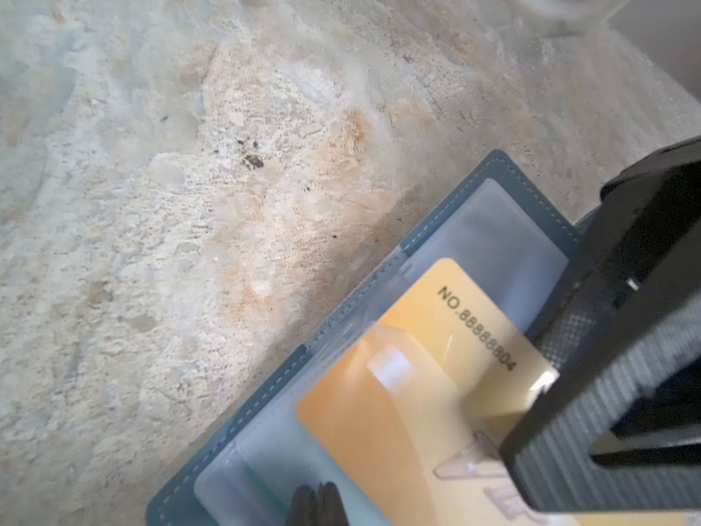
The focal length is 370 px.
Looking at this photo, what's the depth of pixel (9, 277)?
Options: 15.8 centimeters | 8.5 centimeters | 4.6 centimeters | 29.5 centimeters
8.5 centimeters

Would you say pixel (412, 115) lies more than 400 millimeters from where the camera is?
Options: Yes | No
No

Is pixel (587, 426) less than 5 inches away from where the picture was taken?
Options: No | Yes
Yes

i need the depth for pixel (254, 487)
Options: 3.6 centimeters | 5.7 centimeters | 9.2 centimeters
9.2 centimeters

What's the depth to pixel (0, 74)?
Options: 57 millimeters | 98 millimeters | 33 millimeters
98 millimeters

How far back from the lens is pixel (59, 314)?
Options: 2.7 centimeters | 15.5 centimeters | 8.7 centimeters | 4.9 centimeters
8.7 centimeters

